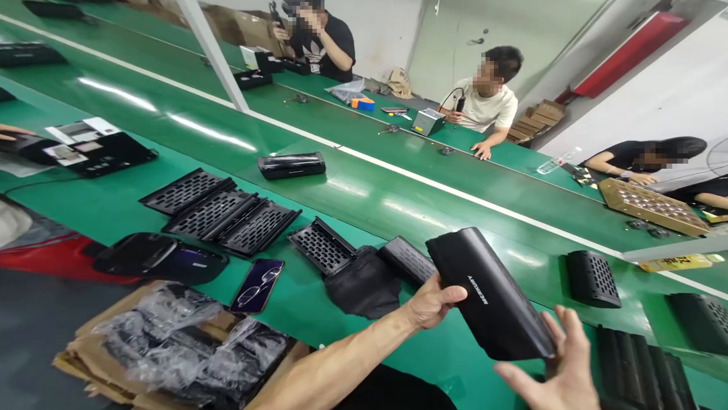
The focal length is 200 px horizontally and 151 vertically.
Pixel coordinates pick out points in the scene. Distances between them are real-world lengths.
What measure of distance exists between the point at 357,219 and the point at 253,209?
12.76 inches

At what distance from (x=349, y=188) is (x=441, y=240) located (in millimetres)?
604

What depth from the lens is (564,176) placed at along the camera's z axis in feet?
3.57

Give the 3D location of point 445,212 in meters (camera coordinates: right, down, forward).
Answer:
(0.349, 0.041, 0.812)

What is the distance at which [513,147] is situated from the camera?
3.877ft

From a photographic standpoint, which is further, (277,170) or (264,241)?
(277,170)

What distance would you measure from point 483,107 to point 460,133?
24.9 cm

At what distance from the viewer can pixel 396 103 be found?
1515mm

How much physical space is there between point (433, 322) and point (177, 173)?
103.2 centimetres

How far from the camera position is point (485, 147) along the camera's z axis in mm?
1091

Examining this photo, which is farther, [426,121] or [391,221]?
[426,121]

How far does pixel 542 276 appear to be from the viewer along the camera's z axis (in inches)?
26.96

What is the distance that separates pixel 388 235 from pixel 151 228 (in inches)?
27.59

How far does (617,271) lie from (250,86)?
230.8cm

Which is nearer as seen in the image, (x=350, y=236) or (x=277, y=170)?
(x=350, y=236)

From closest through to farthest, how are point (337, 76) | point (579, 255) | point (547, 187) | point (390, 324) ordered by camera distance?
point (390, 324) < point (579, 255) < point (547, 187) < point (337, 76)

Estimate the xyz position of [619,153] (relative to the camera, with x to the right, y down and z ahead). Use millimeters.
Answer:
(1698, -451, 1072)

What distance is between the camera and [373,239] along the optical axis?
0.71m

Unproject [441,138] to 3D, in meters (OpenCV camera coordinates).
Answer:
(0.474, -0.535, 1.152)

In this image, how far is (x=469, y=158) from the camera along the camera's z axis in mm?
1067

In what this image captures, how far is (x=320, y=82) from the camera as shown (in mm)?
1534

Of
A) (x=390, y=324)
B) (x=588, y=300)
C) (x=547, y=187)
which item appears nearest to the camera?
(x=390, y=324)

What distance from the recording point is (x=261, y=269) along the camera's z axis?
0.65 metres
